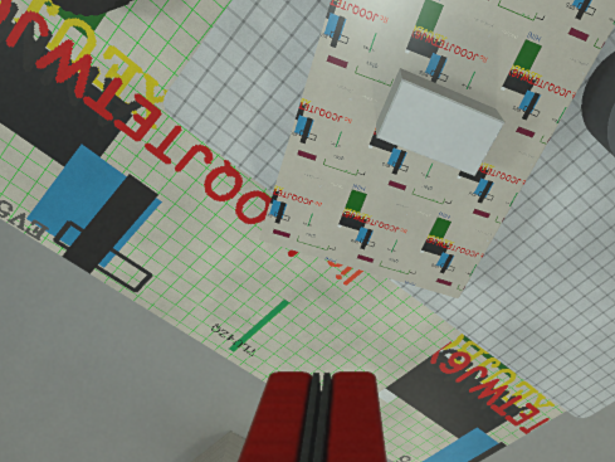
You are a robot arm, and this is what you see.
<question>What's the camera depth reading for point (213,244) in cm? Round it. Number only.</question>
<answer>36</answer>
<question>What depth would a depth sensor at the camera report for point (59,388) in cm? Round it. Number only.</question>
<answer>176</answer>
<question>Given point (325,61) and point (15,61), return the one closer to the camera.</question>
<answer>point (325,61)</answer>
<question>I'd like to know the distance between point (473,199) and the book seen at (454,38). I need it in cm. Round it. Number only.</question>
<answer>9</answer>
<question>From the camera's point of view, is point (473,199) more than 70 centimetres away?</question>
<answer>no</answer>
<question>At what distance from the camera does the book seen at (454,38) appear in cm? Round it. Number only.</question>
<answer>25</answer>
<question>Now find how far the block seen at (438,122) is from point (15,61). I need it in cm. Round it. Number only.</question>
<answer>23</answer>
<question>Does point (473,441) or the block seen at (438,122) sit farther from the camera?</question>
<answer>point (473,441)</answer>
